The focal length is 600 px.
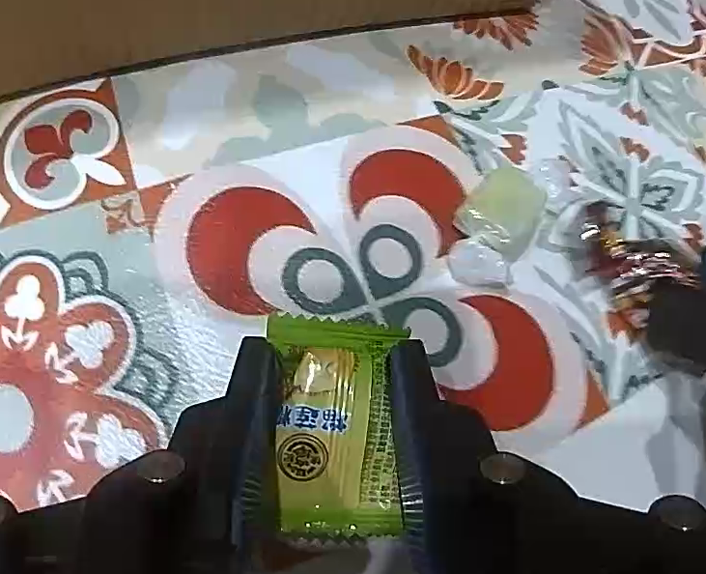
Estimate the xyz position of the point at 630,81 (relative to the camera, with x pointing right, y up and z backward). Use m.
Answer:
(0.107, 0.075, -0.199)

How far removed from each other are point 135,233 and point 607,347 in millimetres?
127

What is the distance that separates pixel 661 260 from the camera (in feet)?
0.525

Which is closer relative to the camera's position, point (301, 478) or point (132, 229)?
point (301, 478)

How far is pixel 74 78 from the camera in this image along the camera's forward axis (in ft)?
0.510

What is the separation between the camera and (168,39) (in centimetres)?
15.5

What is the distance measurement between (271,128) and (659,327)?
119 mm

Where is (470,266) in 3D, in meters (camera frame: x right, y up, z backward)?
(0.030, 0.005, -0.148)

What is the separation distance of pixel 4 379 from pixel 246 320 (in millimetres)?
61

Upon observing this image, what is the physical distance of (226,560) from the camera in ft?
0.238

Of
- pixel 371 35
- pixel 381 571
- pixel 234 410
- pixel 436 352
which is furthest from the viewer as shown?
pixel 371 35

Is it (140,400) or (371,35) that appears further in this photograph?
(371,35)

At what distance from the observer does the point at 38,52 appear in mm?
138

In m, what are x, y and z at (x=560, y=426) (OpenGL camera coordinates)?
(0.051, -0.036, -0.139)

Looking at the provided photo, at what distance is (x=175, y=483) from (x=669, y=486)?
0.410ft

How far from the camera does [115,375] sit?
0.127 m

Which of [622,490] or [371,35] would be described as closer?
[622,490]

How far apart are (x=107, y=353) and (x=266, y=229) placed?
5.0 centimetres

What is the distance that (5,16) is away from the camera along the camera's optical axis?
123 millimetres

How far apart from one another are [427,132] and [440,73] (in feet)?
0.085

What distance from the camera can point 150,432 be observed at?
0.123 m

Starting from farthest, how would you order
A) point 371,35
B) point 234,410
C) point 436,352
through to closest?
point 371,35 → point 436,352 → point 234,410

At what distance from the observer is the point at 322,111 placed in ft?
0.550
